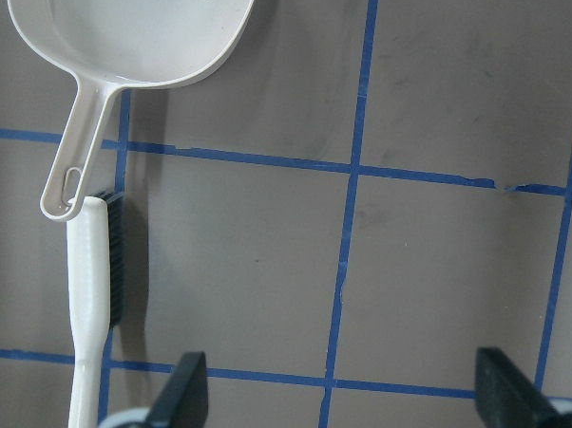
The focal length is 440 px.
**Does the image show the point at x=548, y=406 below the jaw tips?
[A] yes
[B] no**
[A]

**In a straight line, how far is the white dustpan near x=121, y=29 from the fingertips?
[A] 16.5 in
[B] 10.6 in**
[A]

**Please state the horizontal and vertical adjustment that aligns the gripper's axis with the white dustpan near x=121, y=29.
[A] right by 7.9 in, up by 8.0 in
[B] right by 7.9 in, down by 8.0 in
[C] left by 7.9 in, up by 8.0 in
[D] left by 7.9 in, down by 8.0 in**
[C]

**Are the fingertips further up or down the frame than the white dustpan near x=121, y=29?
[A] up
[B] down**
[B]

